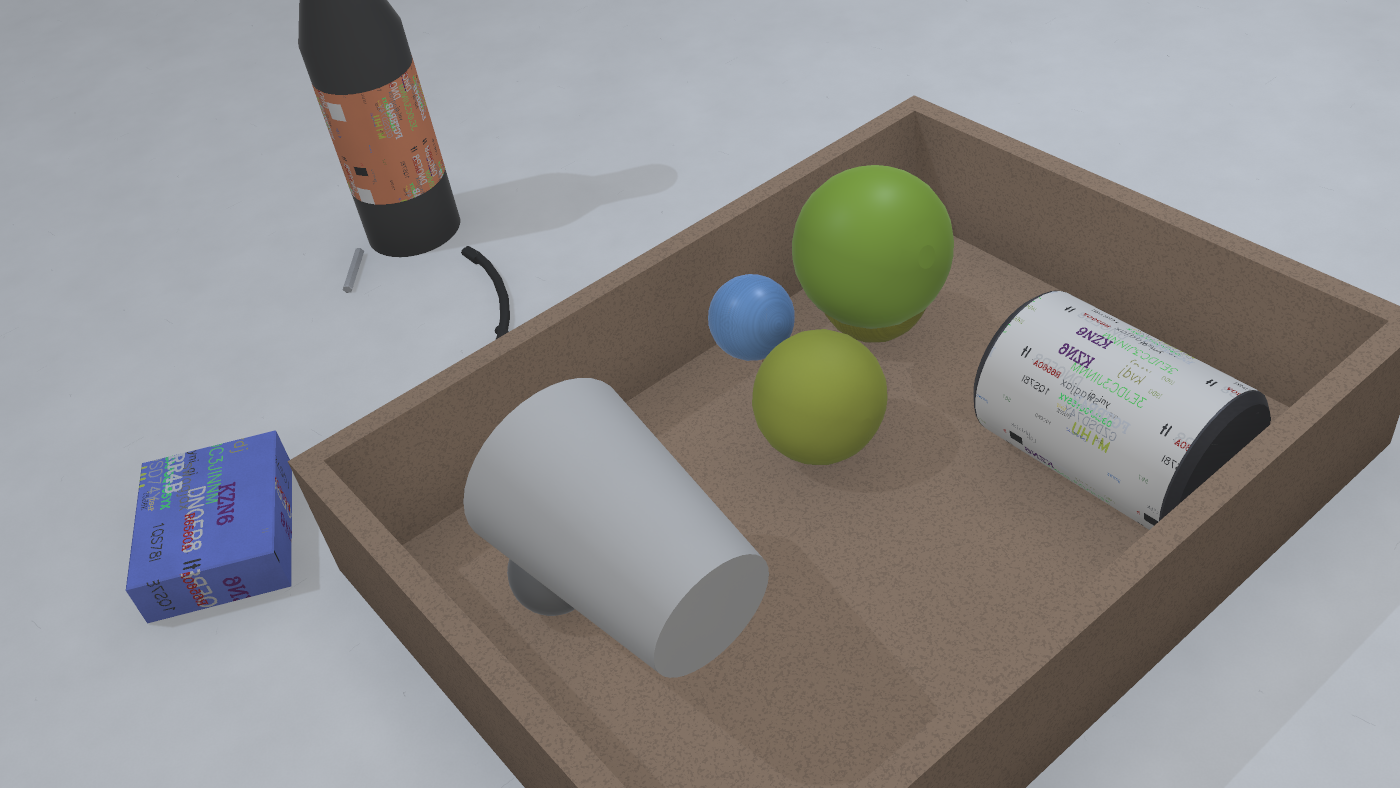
The spot at pixel (921, 274) is at a depth of 595 millimeters.
The distance between the lens and the spot at pixel (1396, 298) is 680 millimeters.
Straight-line distance, the box near (211, 527) to the ball near (750, 316): 277 millimeters.
Comparing the spot at pixel (107, 473) and the can near (1112, 405), the smaller distance from the camera belongs to the can near (1112, 405).
